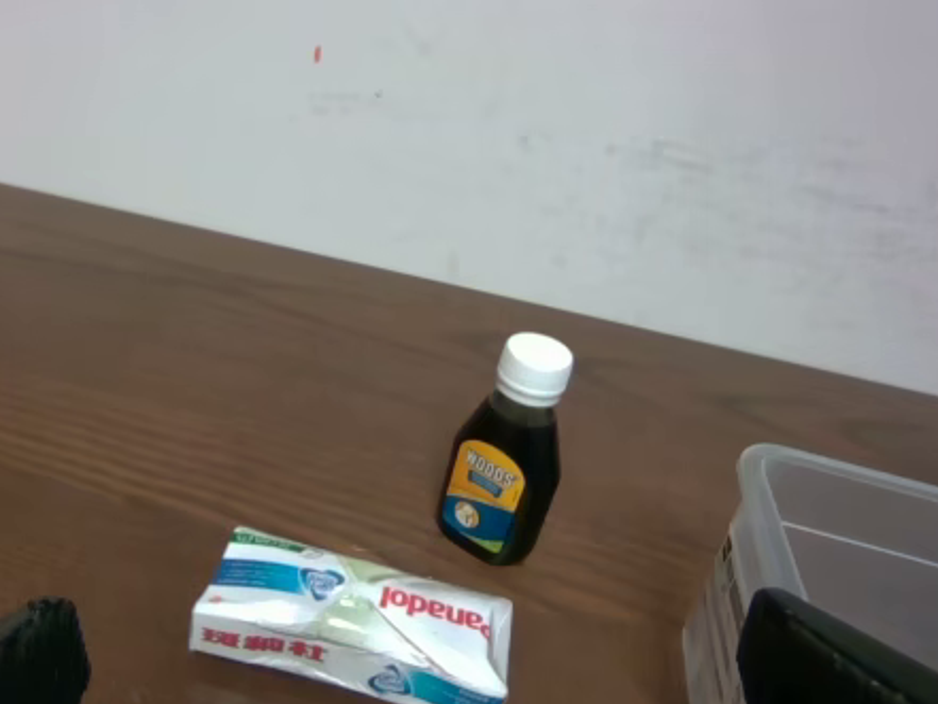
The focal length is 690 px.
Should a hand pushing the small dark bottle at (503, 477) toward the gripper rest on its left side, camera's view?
no
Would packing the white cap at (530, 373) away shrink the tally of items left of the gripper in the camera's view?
no
